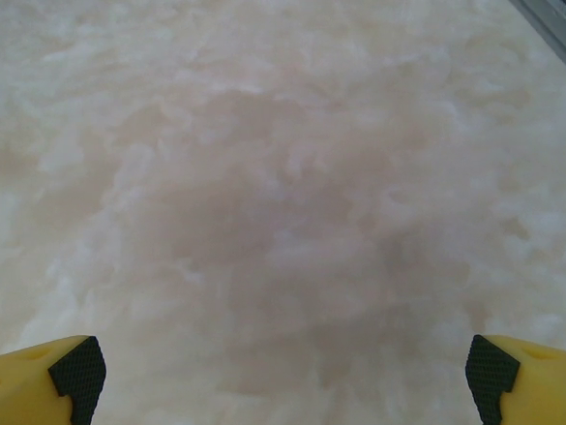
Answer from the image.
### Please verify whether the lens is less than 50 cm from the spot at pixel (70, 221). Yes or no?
Yes

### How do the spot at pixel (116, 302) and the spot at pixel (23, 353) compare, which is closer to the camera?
spot at pixel (23, 353)

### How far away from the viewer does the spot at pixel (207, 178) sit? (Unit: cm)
21.2

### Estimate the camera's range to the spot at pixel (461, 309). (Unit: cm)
16.7

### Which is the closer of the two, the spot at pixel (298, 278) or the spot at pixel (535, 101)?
spot at pixel (298, 278)

